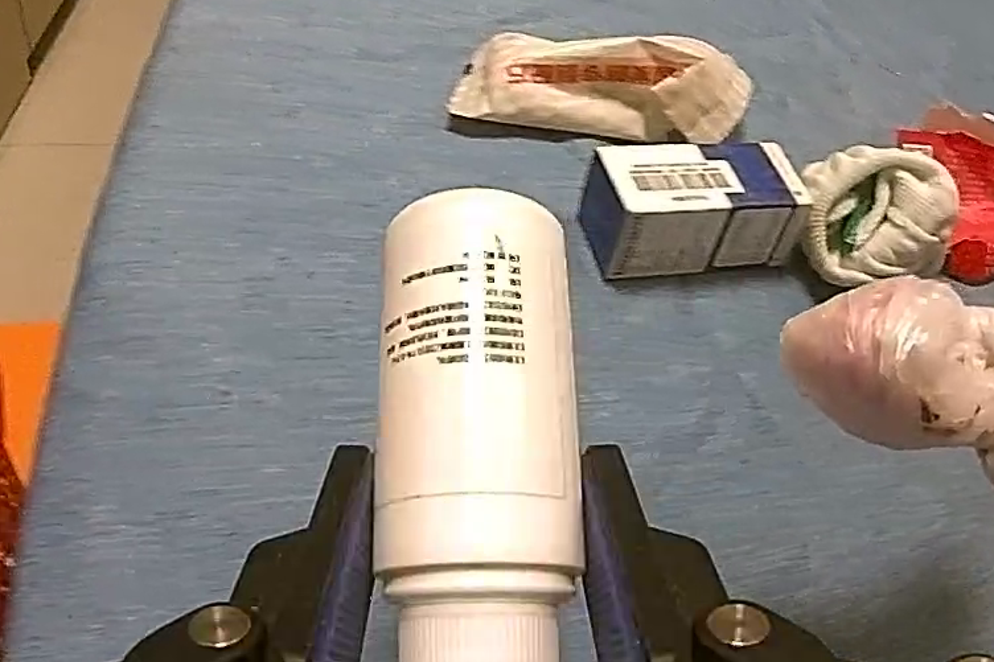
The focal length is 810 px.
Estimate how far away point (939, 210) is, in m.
0.27
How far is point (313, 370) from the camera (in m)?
0.25
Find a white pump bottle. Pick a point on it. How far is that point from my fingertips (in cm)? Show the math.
Where the fingertips would meet: at (475, 470), depth ~ 13.1 cm
White pump bottle: at (475, 398), depth ~ 10.7 cm
Forward = object depth - fingertip depth = 10.7 - 13.1 = -2.4 cm
Right of the fingertips ~ 0.0 cm
Down from the fingertips ~ -1.6 cm
Total distance = sqrt(forward**2 + right**2 + down**2) = sqrt((-2.4)**2 + 0.0**2 + (-1.6)**2) = 2.9 cm
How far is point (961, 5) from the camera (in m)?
0.53
